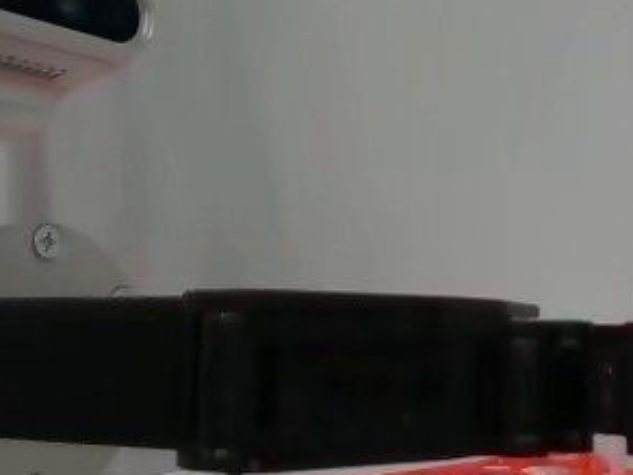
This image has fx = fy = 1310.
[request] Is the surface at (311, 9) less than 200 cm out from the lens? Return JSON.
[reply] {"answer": true}
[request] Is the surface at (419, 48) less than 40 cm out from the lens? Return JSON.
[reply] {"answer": false}
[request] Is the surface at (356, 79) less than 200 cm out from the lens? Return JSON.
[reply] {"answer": true}
